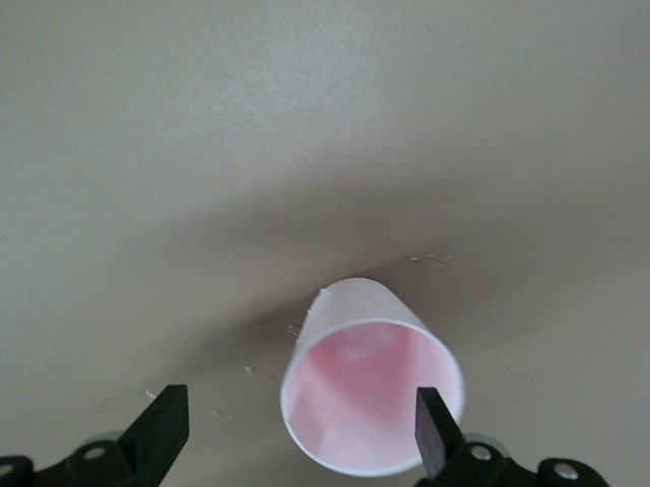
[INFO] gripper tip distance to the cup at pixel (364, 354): 3.5 inches
